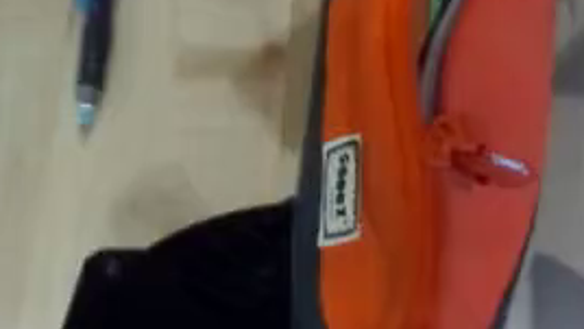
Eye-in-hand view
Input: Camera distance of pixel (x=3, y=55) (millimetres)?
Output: 329
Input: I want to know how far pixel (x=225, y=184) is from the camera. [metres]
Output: 0.31
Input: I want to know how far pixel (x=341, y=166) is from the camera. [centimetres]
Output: 26
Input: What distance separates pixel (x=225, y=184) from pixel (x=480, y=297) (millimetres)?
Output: 114
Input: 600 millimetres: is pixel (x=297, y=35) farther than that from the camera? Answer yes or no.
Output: No
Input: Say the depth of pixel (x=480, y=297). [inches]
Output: 10
